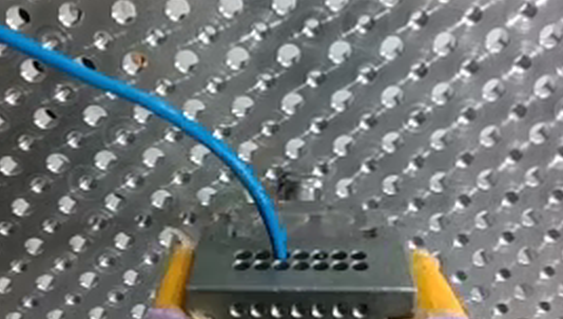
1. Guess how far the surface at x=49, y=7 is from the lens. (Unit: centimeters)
24.0
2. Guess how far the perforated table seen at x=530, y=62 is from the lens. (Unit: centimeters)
24.5
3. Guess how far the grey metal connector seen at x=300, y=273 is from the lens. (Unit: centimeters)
12.1
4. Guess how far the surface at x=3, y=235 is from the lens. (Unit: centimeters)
28.3
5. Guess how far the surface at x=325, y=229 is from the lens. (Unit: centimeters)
13.3
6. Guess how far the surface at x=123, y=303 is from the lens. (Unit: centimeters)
29.8
